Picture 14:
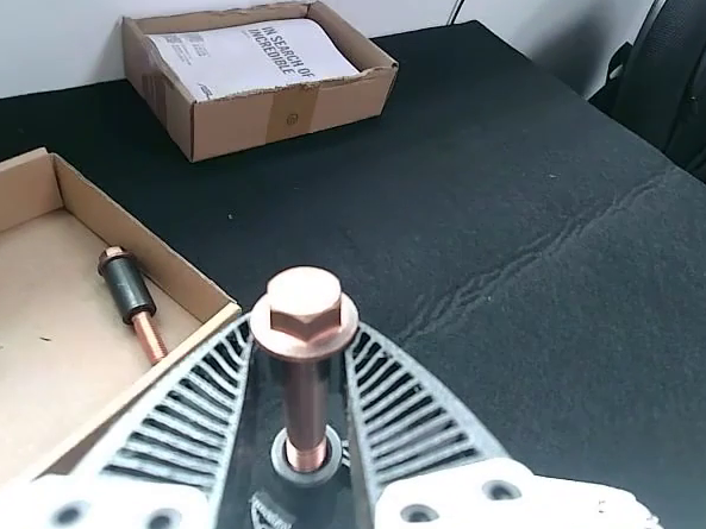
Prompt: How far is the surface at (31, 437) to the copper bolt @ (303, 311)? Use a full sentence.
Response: The estimated distance from the copper bolt @ (303, 311) to the surface at (31, 437) is 0.186 metres.

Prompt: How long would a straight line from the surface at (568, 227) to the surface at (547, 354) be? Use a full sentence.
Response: The direct distance between the surface at (568, 227) and the surface at (547, 354) works out to 0.157 metres.

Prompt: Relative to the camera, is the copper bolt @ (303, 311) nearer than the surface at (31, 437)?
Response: Yes.

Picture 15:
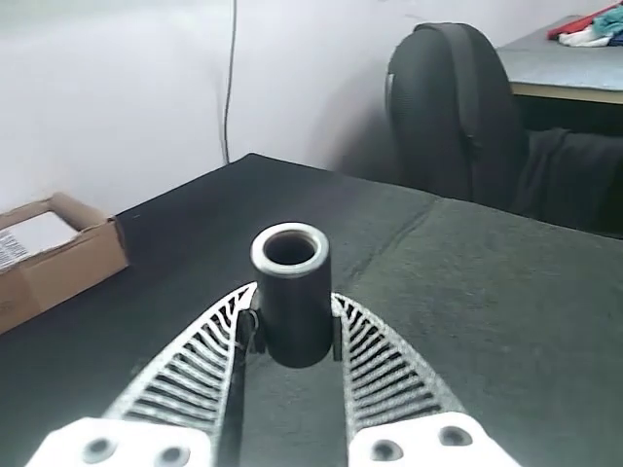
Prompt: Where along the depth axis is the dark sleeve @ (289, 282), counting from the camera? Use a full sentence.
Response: From the viewpoint of this photo, the dark sleeve @ (289, 282) is 0.105 metres away.

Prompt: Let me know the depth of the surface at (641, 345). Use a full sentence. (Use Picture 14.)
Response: The photo places the surface at (641, 345) at a depth of 0.403 metres.

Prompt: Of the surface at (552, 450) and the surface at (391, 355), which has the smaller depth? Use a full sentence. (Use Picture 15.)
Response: Out of the surface at (552, 450) and the surface at (391, 355), closest to the camera is the surface at (391, 355).

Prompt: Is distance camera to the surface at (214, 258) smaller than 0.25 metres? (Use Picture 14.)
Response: No.

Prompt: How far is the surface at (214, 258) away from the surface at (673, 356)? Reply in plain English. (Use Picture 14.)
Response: Straight-line distance, the surface at (214, 258) to the surface at (673, 356): 0.339 metres.

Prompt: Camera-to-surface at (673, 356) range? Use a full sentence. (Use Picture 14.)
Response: The surface at (673, 356) is at a depth of 0.407 metres.

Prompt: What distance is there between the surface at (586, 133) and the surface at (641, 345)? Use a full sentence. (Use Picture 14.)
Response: The segment joining the surface at (586, 133) and the surface at (641, 345) has a length of 0.310 metres.

